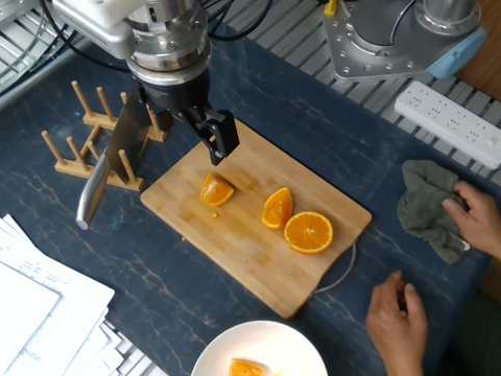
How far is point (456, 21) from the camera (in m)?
0.81
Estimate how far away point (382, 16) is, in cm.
92.3
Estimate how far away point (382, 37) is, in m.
0.96
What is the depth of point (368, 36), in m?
0.98
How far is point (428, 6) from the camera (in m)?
0.82
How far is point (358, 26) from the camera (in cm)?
99.2
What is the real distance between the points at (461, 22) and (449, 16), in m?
0.03
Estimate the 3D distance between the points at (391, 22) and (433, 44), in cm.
10.1
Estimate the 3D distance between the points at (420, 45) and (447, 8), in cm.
9.8
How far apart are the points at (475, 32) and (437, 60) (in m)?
0.07
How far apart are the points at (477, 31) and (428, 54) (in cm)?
8.9
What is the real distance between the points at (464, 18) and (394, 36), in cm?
15.0
